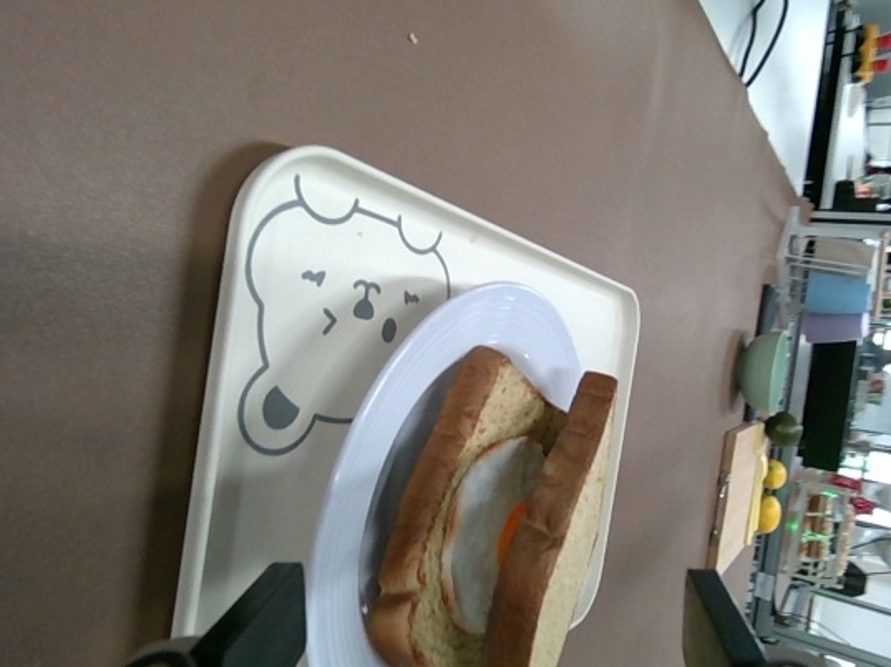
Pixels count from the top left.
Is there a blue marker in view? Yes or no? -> No.
Where in the image do you see a fried egg, and how far from the camera (in mm)? -> <491, 508>, 293 millimeters
